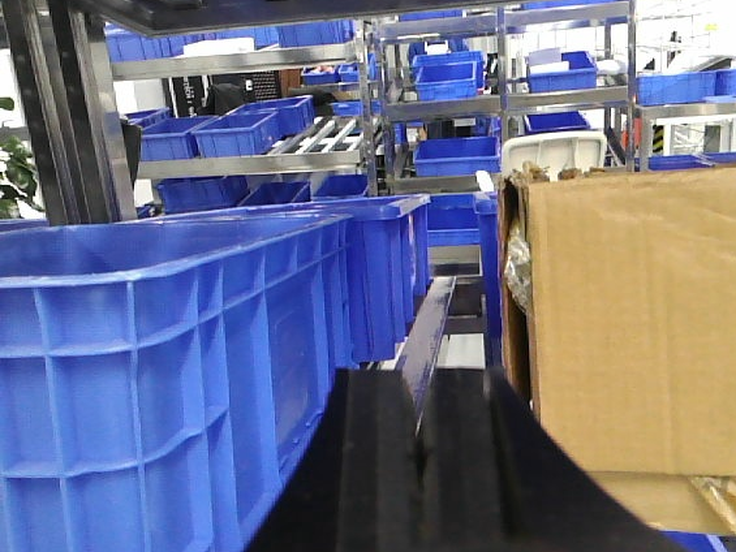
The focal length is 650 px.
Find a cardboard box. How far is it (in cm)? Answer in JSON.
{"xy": [679, 327], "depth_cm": 33.0}
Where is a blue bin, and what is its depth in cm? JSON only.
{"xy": [166, 362], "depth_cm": 28.2}
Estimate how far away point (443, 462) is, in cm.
8.9
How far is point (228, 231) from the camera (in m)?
0.670
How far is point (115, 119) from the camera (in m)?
0.946
